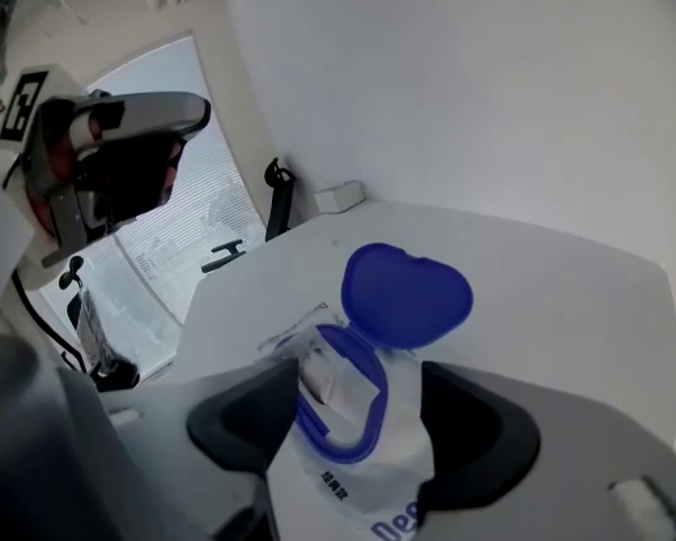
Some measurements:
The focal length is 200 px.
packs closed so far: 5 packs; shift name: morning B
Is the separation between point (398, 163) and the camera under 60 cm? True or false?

True.

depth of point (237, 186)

Point (237, 186) sits about 130.0 cm away.

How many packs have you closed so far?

I have closed 5 packs so far.

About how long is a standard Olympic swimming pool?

An Olympic swimming pool is 50 metres long.

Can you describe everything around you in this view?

A white table stands against a plain pale wall, and on it is a white soft pack with an open blue lid and white material showing in the opening. My dark gripper fingers are on either side of the pack, and another robot arm with a gripper is at the upper left. Beyond the table there is a window with blinds and some dark equipment.

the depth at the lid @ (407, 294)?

Roughly 13.7 cm.

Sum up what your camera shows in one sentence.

My gripper is over a white soft pack with its blue lid open, on a white table next to a pale wall.

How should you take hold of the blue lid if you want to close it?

Push its free edge gently over towards the opening, then press it down until it shuts, without straining the hinge.

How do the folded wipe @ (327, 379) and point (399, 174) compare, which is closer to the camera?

The folded wipe @ (327, 379) is closest.

